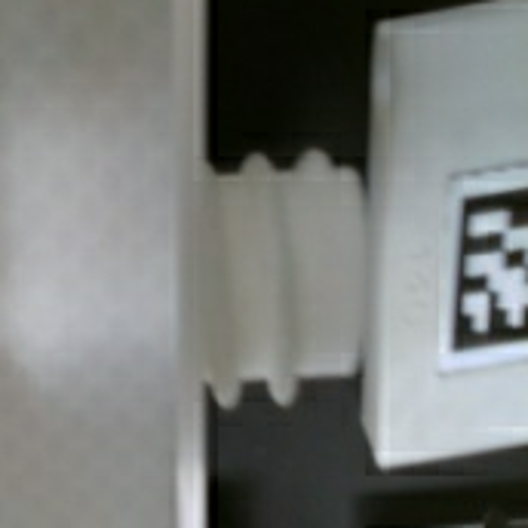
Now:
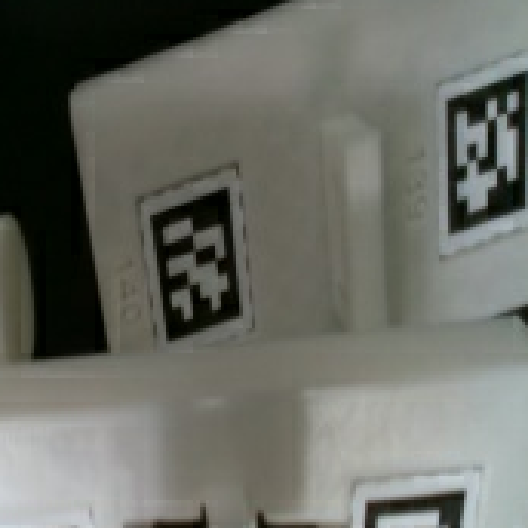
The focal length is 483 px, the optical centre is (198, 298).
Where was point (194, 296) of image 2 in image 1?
[492, 304]
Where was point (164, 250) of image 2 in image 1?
[466, 242]
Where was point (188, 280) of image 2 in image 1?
[487, 285]
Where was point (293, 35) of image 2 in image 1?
out of view
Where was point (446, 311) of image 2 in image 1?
out of view
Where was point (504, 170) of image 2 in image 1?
out of view
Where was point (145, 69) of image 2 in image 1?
[480, 17]
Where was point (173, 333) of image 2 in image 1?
[460, 343]
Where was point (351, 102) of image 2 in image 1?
out of view
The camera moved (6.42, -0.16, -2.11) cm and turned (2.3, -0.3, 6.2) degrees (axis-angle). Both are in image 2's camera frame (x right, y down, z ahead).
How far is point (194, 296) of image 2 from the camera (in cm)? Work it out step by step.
Same point in image 1: (492, 304)
Lens distortion: small
Without the rotation = (492, 304) rotated by (-2.3, 0.3, -6.2) degrees = (495, 291)
Disparity in x = 495 − 194 = 301 px
Pixels from centre = 495 − 198 = 297 px
Depth = (focal length × move right − pixels from centre × move ahead) / disparity = (483 × 6.42 − 297 × (-2.11)) / 301 = (3100.86 − (-626.67)) / 301 = 3727.53 / 301 = 12.4 cm
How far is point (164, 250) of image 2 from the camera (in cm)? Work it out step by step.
Same point in image 1: (466, 242)
Lens distortion: small, but non-square pixels can throw off triangulation
Estimated depth ≈ 12.2 cm
